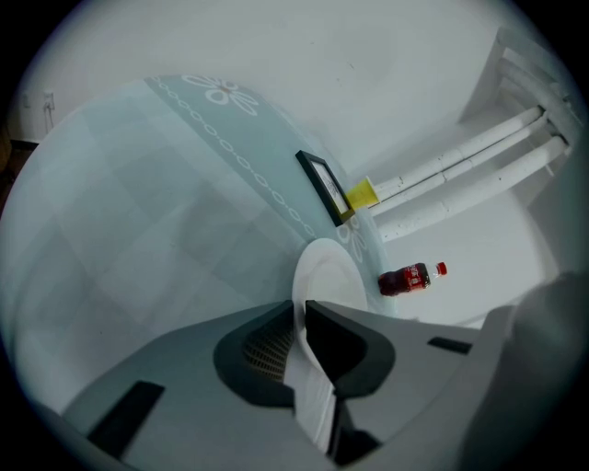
need distance pixel column 246, row 273 to pixel column 374, row 166
(Unit: centimeters) Digits only. 96.6
So how far away from us is pixel column 343, row 245 in this picture in centimeters? Digits only. 23.0
Checking: how far is pixel column 327, row 143 from my camera right now in centimeters? Digits only. 60.9
